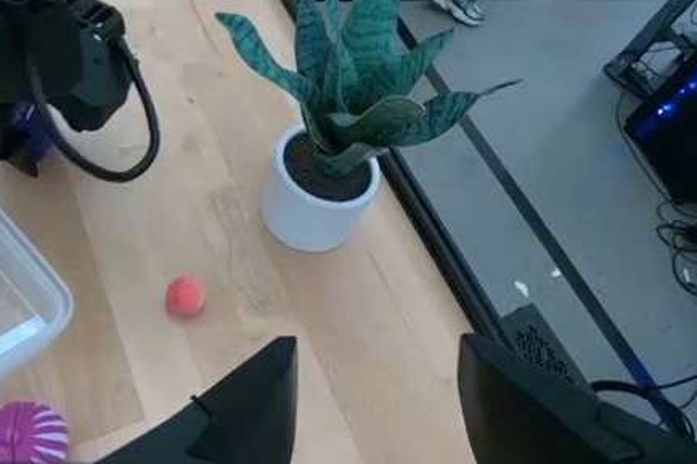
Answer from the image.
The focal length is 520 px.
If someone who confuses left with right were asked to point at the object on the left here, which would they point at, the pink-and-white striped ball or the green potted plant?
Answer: the green potted plant
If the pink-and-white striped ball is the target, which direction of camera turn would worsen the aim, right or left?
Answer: right
